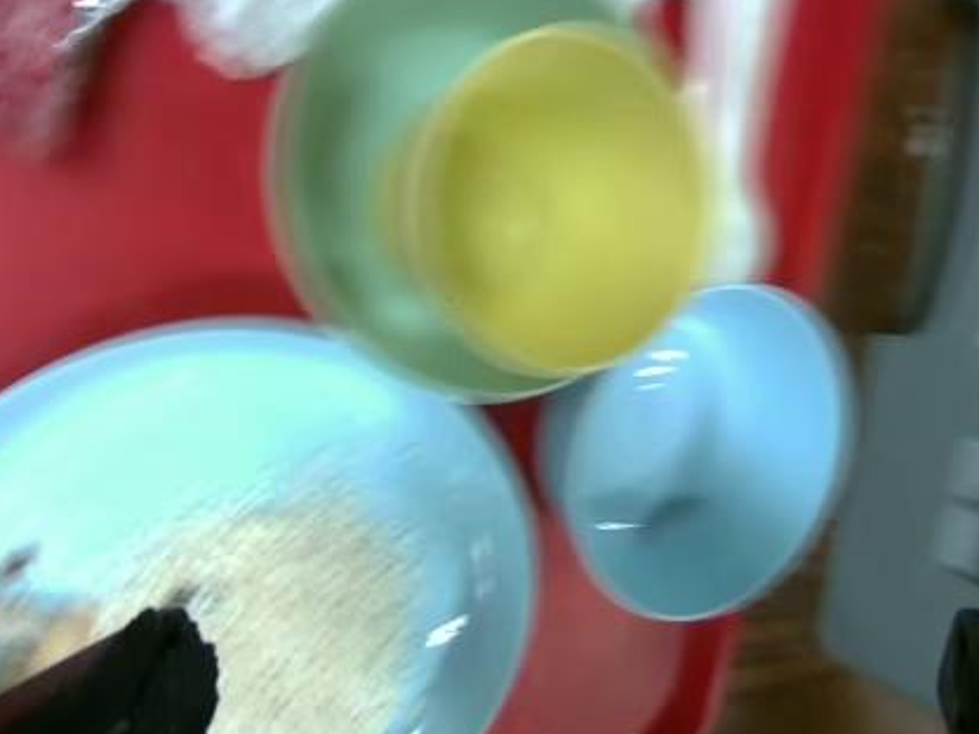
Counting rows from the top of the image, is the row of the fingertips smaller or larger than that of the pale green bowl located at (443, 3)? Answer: Larger
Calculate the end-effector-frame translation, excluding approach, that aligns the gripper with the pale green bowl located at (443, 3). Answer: Left: 0.037 m and up: 0.073 m
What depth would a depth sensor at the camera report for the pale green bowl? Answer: 0.210 m
